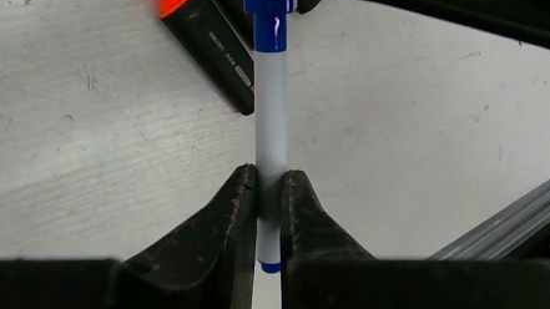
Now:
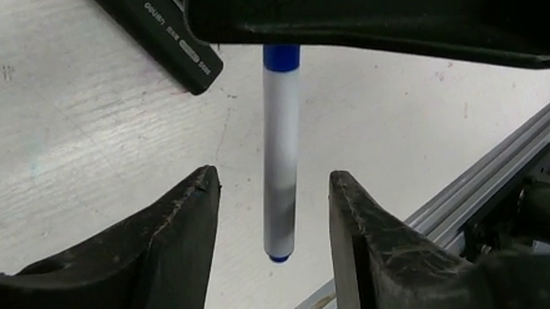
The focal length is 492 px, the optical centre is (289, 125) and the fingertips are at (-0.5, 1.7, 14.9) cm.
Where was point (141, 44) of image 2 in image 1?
[202, 67]
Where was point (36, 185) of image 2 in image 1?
[103, 181]
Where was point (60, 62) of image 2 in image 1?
[133, 78]
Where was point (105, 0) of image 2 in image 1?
[176, 28]
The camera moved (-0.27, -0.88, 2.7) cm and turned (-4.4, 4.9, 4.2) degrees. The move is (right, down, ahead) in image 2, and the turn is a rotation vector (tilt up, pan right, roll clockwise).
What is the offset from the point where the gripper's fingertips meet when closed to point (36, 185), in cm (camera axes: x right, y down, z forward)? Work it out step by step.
In image 1: (103, 181)
Lens distortion: small
With the camera's turn undone = (103, 181) rotated by (4.4, -4.9, -4.2) degrees = (58, 160)
Shift in y = 160 - 185 = -25 px
Pixels from centre = 160 - 125 = 35 px
Depth = (focal length * move down - pixels from centre * move ahead) / shift = (492 * (-0.88) - 35 * 2.7) / (-25) = (-432.96 - 94.5) / (-25) = -527.46 / (-25) = 21.1 cm
Right of the camera: about -11.0 cm
Down from the camera: about 2.6 cm
Offset = (right, down, depth) - fingertips = (-11.0, 2.6, 21.1) - (-0.5, 1.7, 14.9) = (-10.5, 0.9, 6.2) cm
Between the fingers? no
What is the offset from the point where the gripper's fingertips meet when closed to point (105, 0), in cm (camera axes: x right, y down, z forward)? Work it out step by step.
In image 1: (176, 28)
Lens distortion: small
With the camera's turn undone = (176, 28) rotated by (4.4, -4.9, -4.2) degrees = (120, -4)
Shift in x = 120 - 105 = 15 px
Pixels from centre = 120 - 289 = -169 px
Depth = (focal length * move right - pixels from centre * move ahead) / shift = (492 * (-0.27) - (-169) * 2.7) / 15 = (-132.84 - (-456.3)) / 15 = 323.46 / 15 = 21.6 cm
Right of the camera = (x - centre x) * depth / focal length = (105 - 289) * 21.6 / 492 = -8.1 cm
Down from the camera = (y - centre y) * depth / focal length = (0 - 125) * 21.6 / 492 = -5.5 cm
Offset = (right, down, depth) - fingertips = (-8.1, -5.5, 21.6) - (-0.5, 1.7, 14.9) = (-7.6, -7.2, 6.7) cm
Between the fingers? no
